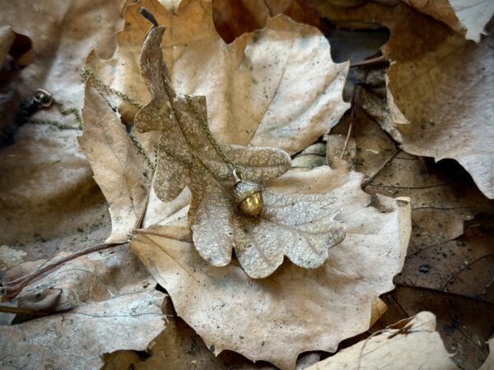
How wide is the bronze acorn pendant at 248,196, so I know how far to open the claw in millimeters?
=> 10
What is the longest measurement of the bronze acorn pendant at 248,196 in millimeters?
=> 18
Along the viewing direction, how far away is the thin chain necklace at 240,186 in millimeters?
=> 248
Tell me how far into the scene the dry oak leaf at 215,195 sits, measured from the camera. Answer in millimeters.
=> 250
